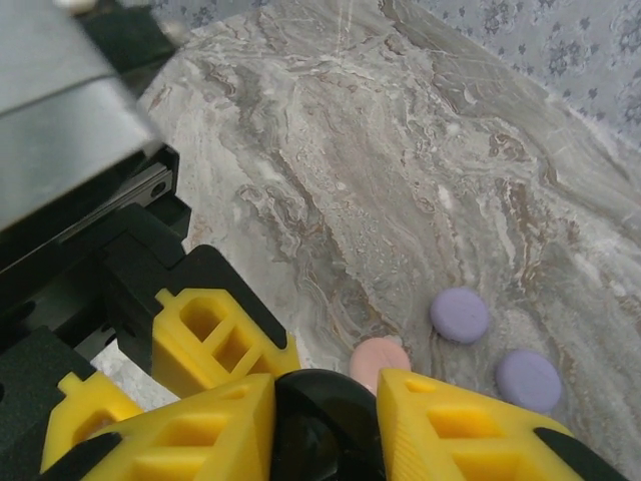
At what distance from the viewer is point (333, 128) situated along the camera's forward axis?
475 mm

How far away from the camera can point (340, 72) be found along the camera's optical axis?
533 mm

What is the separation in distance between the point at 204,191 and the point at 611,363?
0.419 meters

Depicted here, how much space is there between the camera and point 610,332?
0.354 metres

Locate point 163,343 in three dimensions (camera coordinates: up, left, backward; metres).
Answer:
(-0.027, 0.042, -0.103)

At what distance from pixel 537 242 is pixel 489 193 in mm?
72

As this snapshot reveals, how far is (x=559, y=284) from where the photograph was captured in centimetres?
37.8

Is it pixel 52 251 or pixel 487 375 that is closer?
pixel 52 251

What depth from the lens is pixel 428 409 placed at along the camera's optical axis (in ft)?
0.231

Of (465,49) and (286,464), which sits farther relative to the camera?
(465,49)

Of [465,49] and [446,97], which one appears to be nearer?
[446,97]

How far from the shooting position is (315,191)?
0.424 m

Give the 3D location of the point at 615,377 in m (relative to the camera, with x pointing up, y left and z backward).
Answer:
(-0.118, -0.252, -0.333)

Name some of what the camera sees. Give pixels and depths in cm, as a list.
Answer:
- lilac disc (459, 315): 33.7 cm
- pink disc (379, 359): 31.6 cm

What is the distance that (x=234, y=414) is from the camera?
70 millimetres

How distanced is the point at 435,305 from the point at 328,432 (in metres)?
0.277

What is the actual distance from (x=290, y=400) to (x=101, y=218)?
68 mm

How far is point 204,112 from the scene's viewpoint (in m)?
0.481
